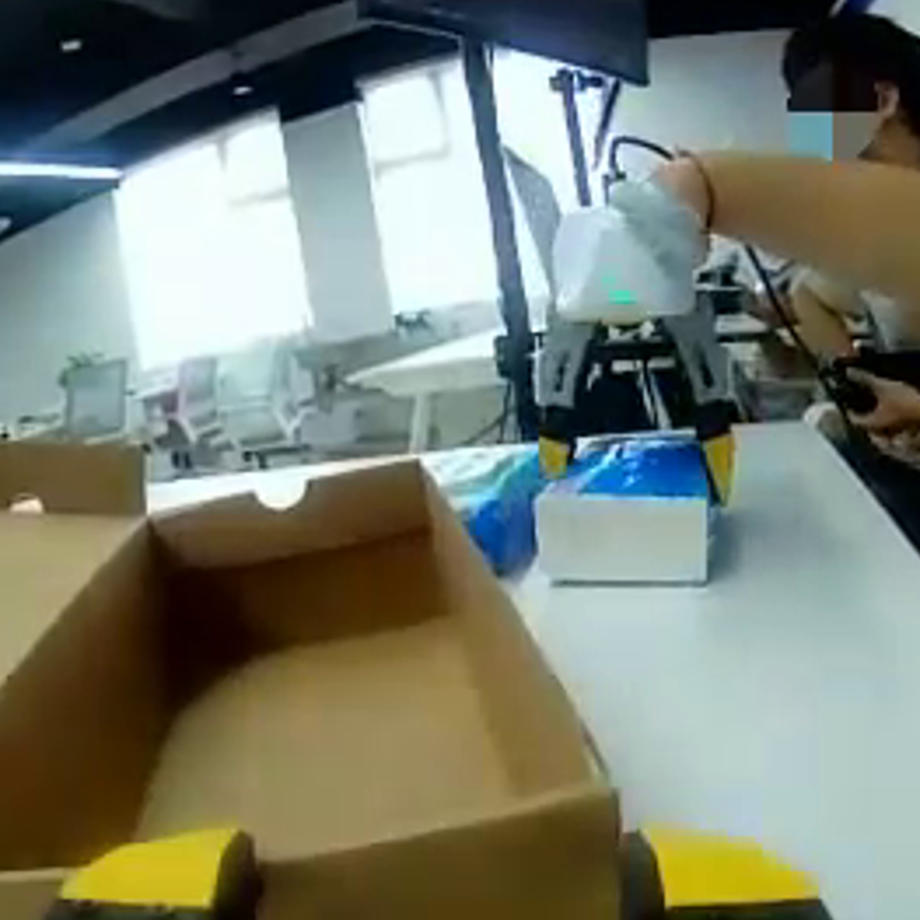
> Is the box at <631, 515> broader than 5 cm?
Yes
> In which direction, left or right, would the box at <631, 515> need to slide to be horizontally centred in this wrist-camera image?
Left
